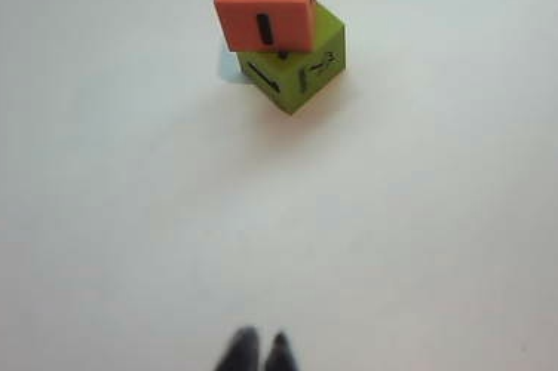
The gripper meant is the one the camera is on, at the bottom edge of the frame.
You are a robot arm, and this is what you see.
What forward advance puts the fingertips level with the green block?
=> Roughly 0.290 m.
